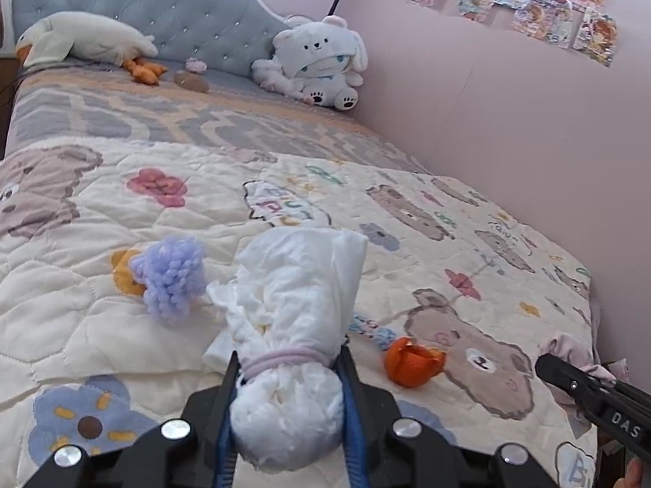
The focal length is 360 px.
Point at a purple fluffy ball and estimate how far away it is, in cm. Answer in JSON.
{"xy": [170, 279], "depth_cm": 24.6}
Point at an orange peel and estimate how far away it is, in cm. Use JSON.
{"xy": [412, 364], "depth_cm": 32.0}
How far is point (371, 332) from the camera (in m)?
0.38
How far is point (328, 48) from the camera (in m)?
1.79
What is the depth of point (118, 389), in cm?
20.3
